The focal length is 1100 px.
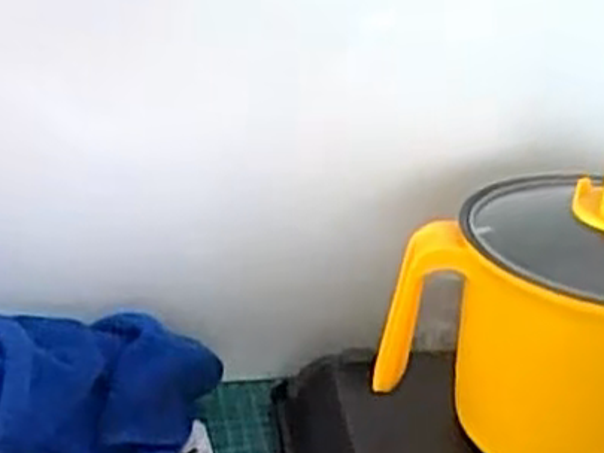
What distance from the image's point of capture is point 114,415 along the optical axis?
0.65 metres

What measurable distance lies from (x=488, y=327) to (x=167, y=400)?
0.22 metres

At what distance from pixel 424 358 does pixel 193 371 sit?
0.15m

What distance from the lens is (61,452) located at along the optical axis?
639 mm

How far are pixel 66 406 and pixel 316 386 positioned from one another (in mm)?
159

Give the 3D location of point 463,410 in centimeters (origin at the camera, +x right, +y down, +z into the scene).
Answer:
(8.9, 10.2, 60.2)

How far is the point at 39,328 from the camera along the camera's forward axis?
2.207ft

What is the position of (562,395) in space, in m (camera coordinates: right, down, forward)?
(0.134, 0.087, 0.553)

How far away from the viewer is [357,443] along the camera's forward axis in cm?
63.1

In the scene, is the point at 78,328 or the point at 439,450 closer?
the point at 439,450

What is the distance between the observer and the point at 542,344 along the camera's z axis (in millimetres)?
541

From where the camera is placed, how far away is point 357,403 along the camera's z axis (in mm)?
642

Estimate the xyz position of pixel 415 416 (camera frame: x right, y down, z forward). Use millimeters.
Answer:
(66, 110, 633)

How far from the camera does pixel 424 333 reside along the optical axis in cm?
77.8

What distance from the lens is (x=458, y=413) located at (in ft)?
1.98

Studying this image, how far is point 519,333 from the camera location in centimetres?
54.9

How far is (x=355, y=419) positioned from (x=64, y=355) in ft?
0.56

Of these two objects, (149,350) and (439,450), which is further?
(149,350)

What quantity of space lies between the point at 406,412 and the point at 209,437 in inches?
5.42

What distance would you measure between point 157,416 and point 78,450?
0.182 feet
